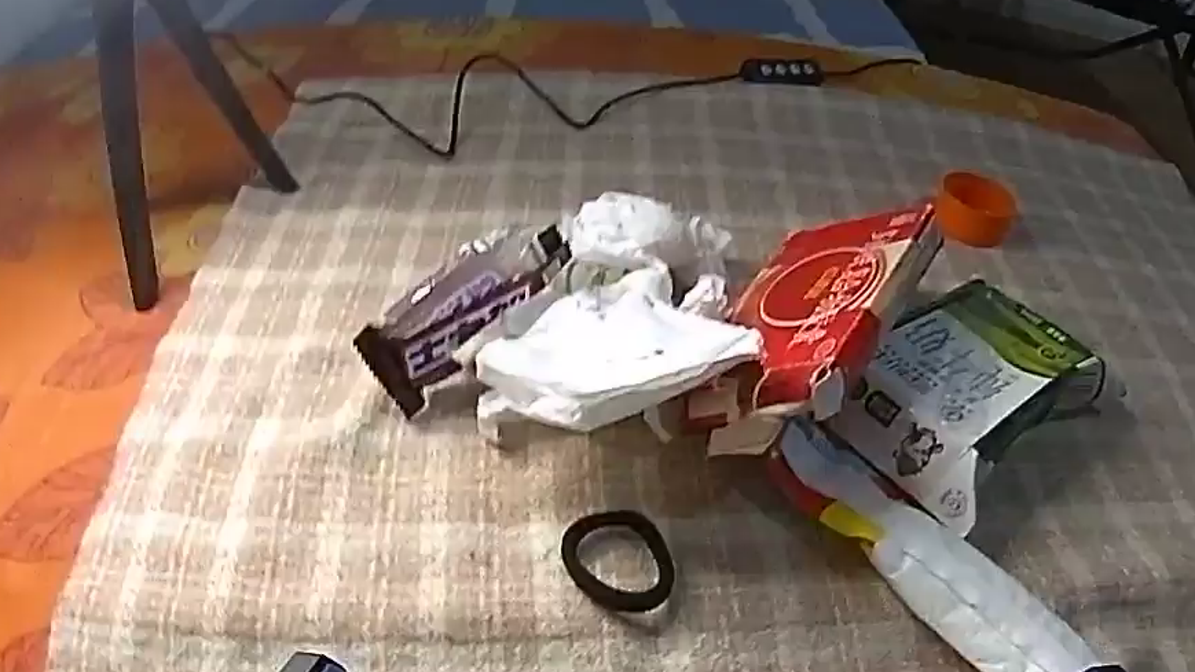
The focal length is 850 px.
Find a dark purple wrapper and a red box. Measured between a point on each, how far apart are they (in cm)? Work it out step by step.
Dark purple wrapper: at (454, 320), depth ≈ 30.7 cm
Red box: at (832, 309), depth ≈ 30.8 cm
Gap in the image plane ≈ 14.0 cm
Depth gap = 30.8 - 30.7 = 0.1 cm
Straight-line distance = √(gap in the image plane² + depth gap²) = √(14.0² + 0.1²) = 14.0 cm
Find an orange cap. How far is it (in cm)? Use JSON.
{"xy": [978, 208], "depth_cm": 46.9}
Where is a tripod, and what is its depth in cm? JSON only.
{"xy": [124, 109], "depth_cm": 30.5}
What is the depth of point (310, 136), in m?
0.45
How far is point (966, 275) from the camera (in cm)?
43.4
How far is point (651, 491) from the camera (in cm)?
31.1
